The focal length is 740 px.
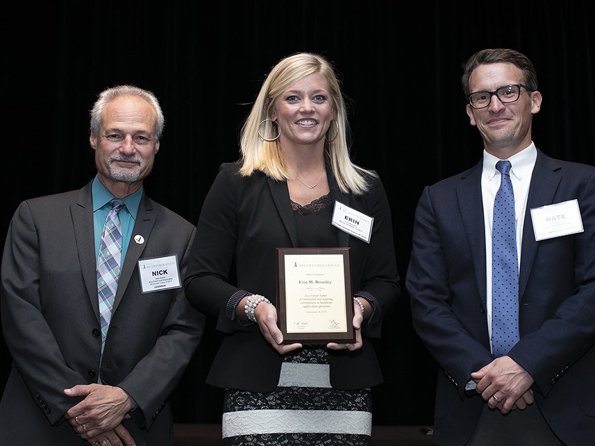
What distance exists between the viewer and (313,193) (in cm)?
277

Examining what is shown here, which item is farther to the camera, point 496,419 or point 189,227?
point 189,227

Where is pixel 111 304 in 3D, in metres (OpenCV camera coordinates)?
(-0.71, 0.31, 2.87)

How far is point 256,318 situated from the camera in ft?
8.00

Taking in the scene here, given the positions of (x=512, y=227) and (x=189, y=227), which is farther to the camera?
(x=189, y=227)

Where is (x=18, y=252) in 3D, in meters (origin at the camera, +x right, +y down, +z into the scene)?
(-1.07, 0.11, 2.89)

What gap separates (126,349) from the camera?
9.26ft

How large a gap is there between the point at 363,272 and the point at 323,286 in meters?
0.42

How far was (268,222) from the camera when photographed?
2.64m

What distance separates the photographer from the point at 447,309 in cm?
264

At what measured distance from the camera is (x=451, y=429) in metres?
2.58

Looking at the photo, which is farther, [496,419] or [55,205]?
[55,205]

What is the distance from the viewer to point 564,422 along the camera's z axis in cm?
243

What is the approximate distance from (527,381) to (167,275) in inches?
55.3

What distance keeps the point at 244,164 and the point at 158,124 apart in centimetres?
66

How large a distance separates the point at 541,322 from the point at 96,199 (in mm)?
1805

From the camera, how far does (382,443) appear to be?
4123 millimetres

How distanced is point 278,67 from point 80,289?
1125mm

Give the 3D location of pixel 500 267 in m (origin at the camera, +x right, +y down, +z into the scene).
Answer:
(0.71, 0.16, 2.59)

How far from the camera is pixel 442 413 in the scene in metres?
2.63

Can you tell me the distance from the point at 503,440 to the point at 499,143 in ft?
3.53
